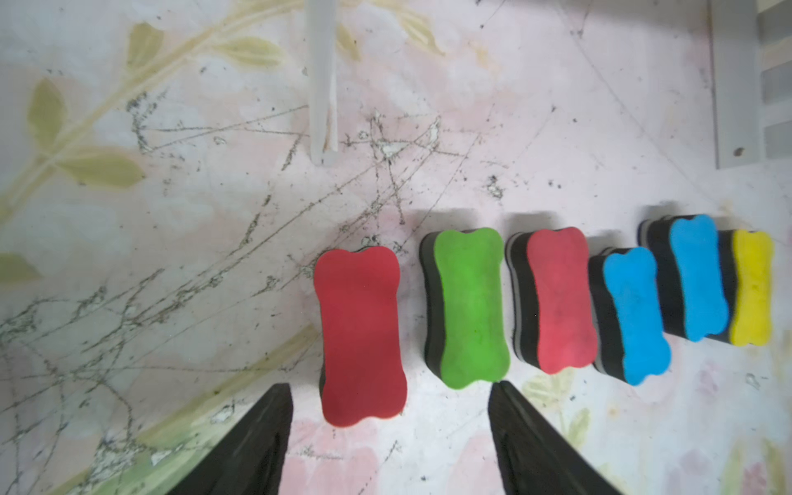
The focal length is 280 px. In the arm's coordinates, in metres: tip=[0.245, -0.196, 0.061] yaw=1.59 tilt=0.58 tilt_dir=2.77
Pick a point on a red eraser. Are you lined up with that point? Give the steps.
Red eraser: at (356, 279)
Spot straight below the gripper: (376, 369)
Offset right in the picture: about -0.009 m
Offset up in the picture: about 0.036 m
Picture right, in the arm's axes = (cos(yaw), sin(yaw)) = (cos(1.59), sin(1.59)) = (-0.019, 1.000)
Picture up, in the arm's axes = (-sin(yaw), cos(yaw)) = (-1.000, -0.019)
Move = offset right * picture right + offset up * picture up = -0.009 * (-0.019, 1.000) + 0.036 * (-1.000, -0.019) = (-0.036, -0.010) m
New position = tip + move = (0.245, -0.196) + (-0.036, -0.010) = (0.209, -0.206) m
Length of the move = sqrt((-0.036)^2 + (-0.010)^2) = 0.037 m
Lined up (within 0.02 m)? 0.037 >= 0.02, so no
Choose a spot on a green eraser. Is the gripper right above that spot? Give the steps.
Green eraser: at (466, 353)
Spot straight below the gripper: (376, 369)
Offset right in the picture: about 0.043 m
Offset up in the picture: about 0.003 m
Picture right, in the arm's axes = (cos(yaw), sin(yaw)) = (cos(1.59), sin(1.59)) = (-0.019, 1.000)
Picture up, in the arm's axes = (-sin(yaw), cos(yaw)) = (-1.000, -0.019)
Move = offset right * picture right + offset up * picture up = 0.043 * (-0.019, 1.000) + 0.003 * (-1.000, -0.019) = (-0.004, 0.043) m
New position = tip + move = (0.245, -0.196) + (-0.004, 0.043) = (0.241, -0.153) m
Length of the move = sqrt((-0.004)^2 + 0.043^2) = 0.043 m
Lined up (within 0.02 m)? 0.043 >= 0.02, so no
